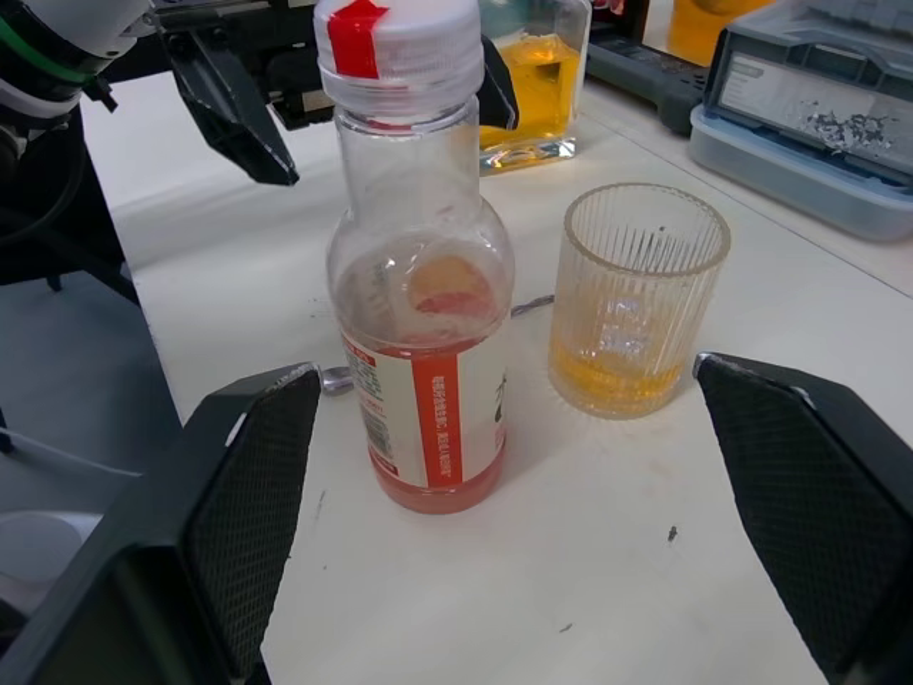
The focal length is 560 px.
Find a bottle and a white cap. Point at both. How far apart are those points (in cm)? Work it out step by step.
Bottle: pixel (420, 257), depth ≈ 15.8 cm
White cap: pixel (397, 57), depth ≈ 12.1 cm
Gap across the image ≈ 3.8 cm
Depth gap = 15.8 - 12.1 = 3.7 cm
Straight-line distance = √(gap across the image² + depth gap²) = √(3.8² + 3.7²) = 5.3 cm
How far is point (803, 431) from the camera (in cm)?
7.3
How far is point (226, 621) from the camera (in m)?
0.065
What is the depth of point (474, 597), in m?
0.217
